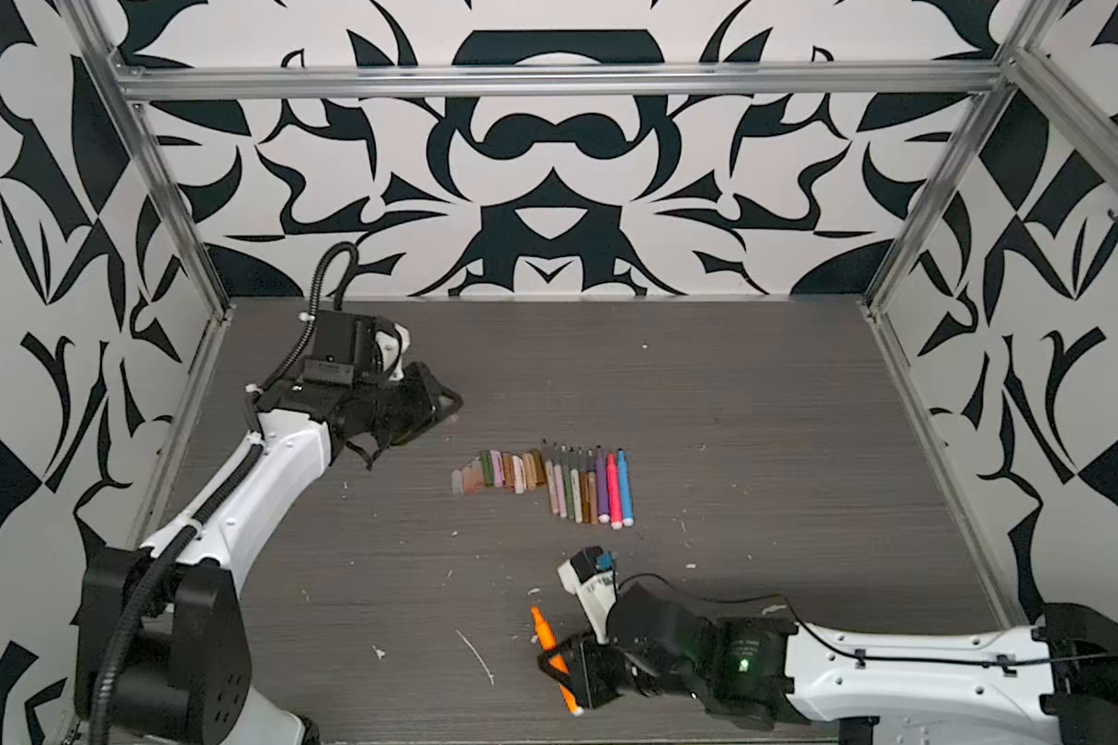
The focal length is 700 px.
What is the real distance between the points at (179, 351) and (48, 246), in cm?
33.8
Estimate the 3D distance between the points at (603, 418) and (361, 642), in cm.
46.8
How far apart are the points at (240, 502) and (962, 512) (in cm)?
100.6
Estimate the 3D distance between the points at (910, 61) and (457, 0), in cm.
62.8
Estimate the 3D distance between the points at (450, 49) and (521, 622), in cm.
75.7
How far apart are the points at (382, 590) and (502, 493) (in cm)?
20.7
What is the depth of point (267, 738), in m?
0.605
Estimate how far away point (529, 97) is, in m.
0.987
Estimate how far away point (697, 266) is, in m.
1.222
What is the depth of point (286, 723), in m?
0.632
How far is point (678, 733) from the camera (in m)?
0.796
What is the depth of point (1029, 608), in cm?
92.6
